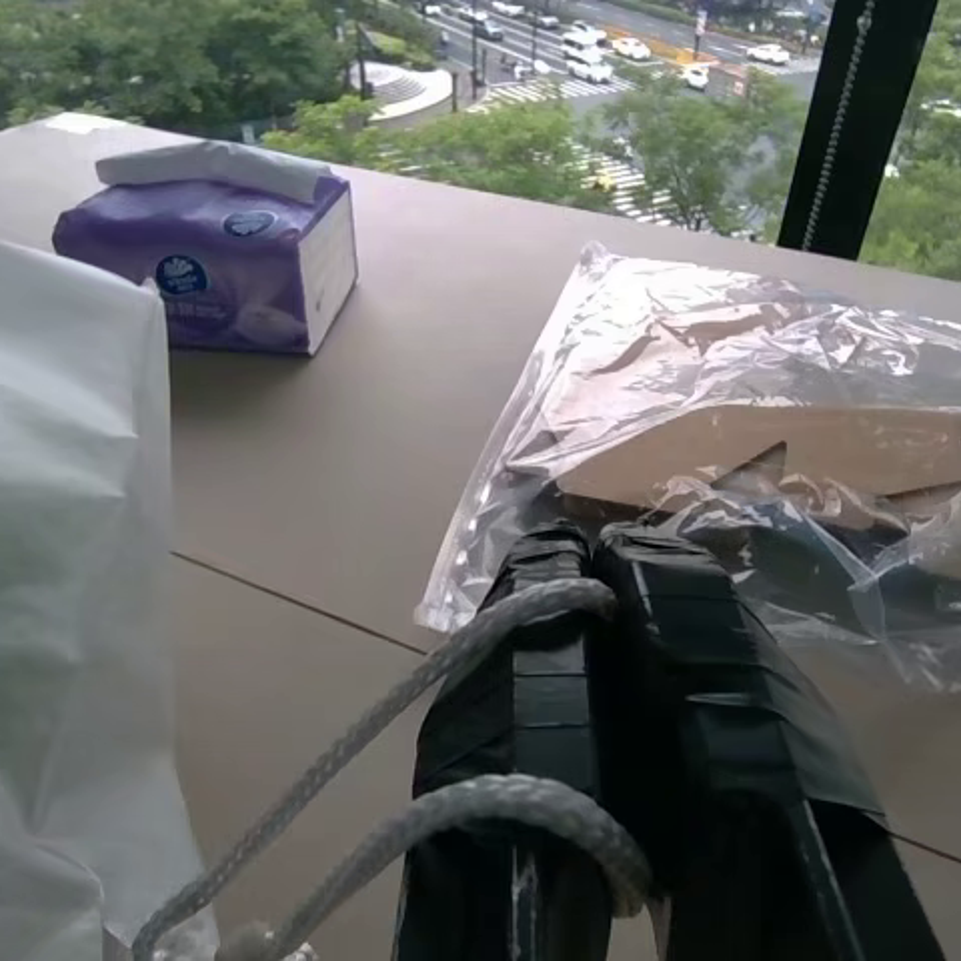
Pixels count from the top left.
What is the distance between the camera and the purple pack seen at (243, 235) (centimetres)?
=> about 34.9 cm
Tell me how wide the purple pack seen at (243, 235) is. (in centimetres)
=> about 9.5 cm
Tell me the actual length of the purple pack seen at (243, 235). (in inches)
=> about 5.3 in
